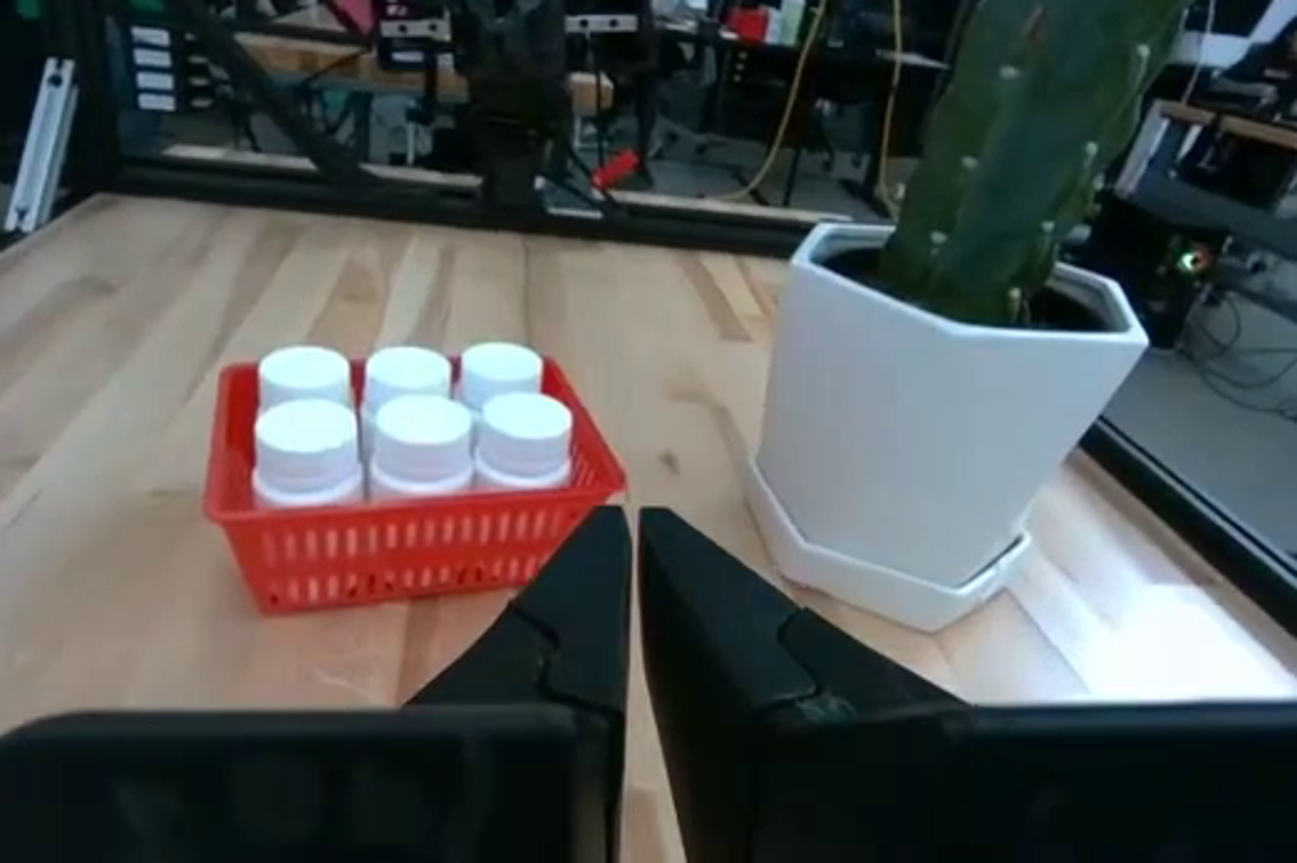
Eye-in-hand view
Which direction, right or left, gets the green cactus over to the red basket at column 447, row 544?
left
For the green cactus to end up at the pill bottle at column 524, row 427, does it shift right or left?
left
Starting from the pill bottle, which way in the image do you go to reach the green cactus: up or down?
up
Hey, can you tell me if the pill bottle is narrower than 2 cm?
no
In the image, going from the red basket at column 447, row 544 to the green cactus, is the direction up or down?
up
